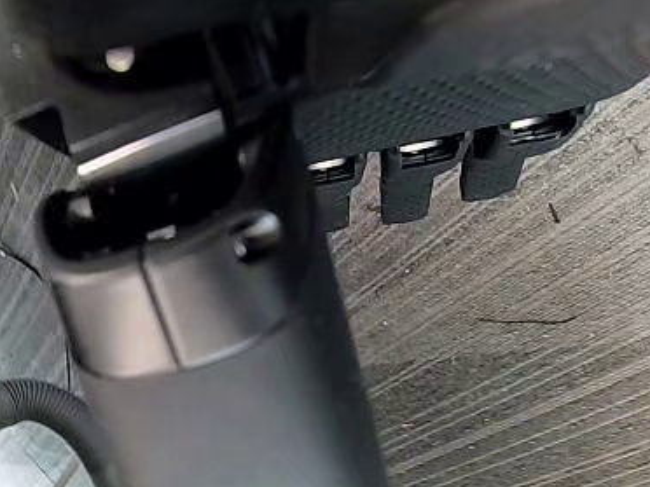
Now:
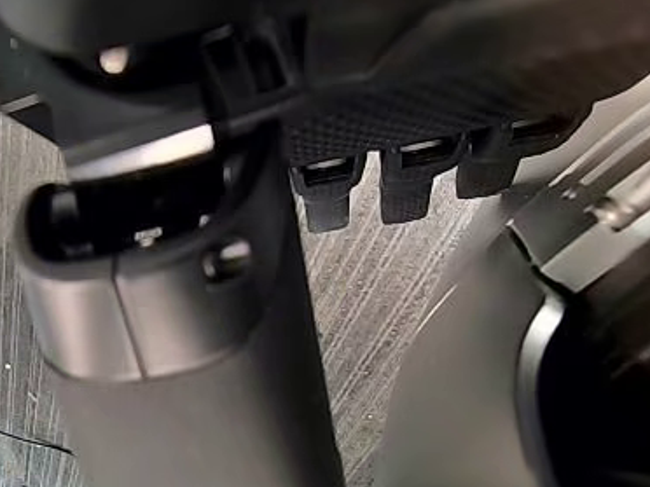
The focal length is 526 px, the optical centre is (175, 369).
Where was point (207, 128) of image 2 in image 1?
moved
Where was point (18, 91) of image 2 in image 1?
on the gripper
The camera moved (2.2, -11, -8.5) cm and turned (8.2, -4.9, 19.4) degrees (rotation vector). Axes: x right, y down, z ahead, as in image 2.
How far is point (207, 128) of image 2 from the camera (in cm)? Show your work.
Same point in image 1: it moved, so can't triangulate
Estimated depth ≈ 4.8 cm
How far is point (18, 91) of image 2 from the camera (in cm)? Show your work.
Same point in image 1: it moves with the camera, so can't triangulate
Estimated depth ≈ 5.8 cm
